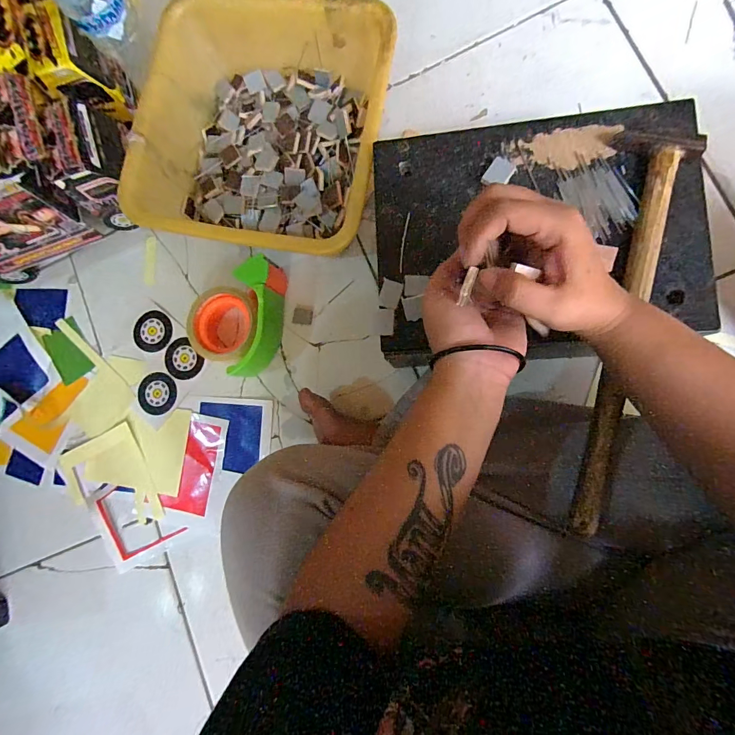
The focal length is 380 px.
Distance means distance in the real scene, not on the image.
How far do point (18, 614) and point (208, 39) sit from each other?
30.72 inches

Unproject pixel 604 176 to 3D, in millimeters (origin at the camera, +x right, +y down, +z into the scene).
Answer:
(206, -166, 333)

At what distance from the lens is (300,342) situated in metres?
0.506

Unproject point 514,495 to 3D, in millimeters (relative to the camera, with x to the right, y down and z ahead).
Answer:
(136, 119, 358)

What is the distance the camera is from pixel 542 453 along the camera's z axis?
0.355 metres

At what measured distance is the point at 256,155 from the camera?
0.475m

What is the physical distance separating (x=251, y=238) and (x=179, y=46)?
25.4 centimetres

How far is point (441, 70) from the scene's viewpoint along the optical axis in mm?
506

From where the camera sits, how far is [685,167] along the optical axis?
12.42 inches

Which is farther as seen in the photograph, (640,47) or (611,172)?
(640,47)

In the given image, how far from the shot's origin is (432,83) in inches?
19.92

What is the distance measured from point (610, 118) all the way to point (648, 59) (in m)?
0.238

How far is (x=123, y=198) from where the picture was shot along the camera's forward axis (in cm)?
39.9

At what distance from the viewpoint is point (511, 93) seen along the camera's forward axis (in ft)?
1.598

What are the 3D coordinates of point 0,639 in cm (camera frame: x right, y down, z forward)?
(-48.4, 35.8, 50.7)

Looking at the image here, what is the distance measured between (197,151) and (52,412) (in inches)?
15.98

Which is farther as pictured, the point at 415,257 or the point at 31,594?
the point at 31,594

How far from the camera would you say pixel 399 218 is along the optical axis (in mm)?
360

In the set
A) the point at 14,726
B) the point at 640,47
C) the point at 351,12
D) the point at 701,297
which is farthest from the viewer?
the point at 14,726

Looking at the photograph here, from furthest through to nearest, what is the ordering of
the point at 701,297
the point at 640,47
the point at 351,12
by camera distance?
the point at 640,47
the point at 351,12
the point at 701,297

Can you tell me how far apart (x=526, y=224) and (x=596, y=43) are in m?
0.451

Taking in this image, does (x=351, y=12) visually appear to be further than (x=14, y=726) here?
No

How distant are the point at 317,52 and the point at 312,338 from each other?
1.094 ft
